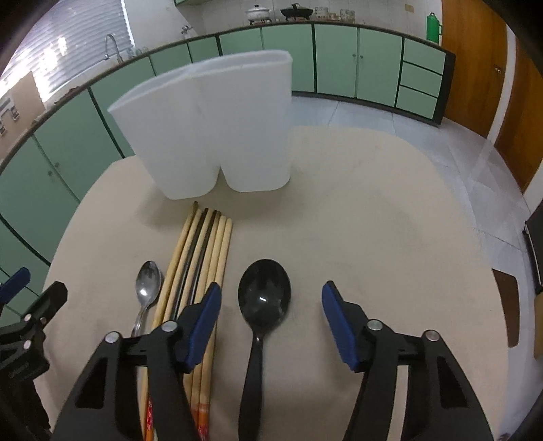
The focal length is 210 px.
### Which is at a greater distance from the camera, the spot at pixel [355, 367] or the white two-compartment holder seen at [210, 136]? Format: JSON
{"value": "white two-compartment holder seen at [210, 136]"}

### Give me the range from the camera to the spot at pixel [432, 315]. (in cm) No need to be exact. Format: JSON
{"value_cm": 11}

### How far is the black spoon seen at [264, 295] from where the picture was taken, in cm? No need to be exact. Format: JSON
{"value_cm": 13}

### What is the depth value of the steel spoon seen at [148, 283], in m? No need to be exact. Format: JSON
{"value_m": 0.15}

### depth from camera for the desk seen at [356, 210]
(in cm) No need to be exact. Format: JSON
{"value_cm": 18}

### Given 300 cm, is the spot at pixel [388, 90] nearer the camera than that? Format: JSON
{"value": true}

